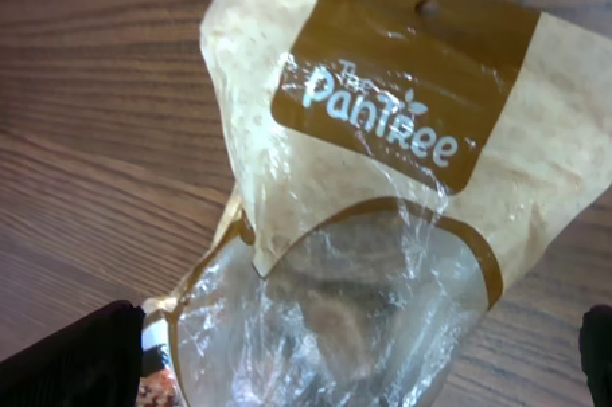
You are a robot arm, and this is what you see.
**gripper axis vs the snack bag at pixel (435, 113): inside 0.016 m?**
no

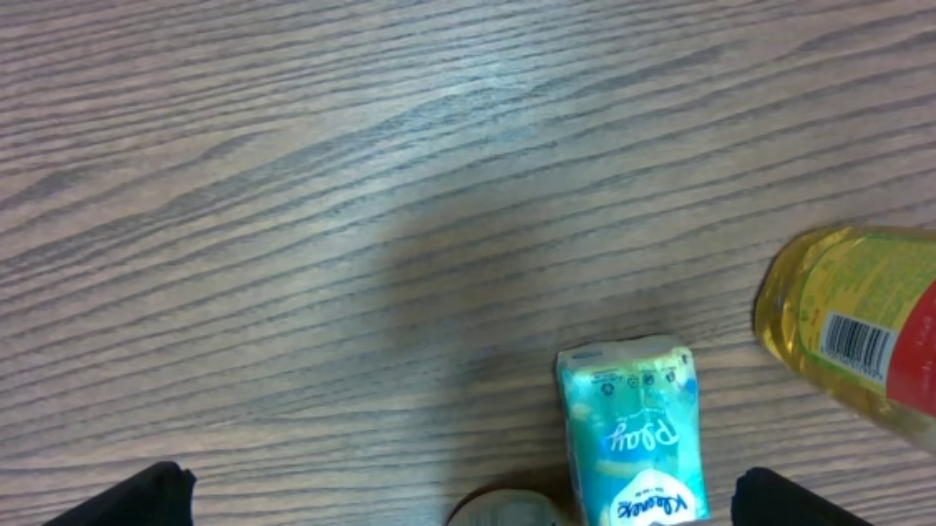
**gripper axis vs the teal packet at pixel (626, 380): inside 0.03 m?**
no

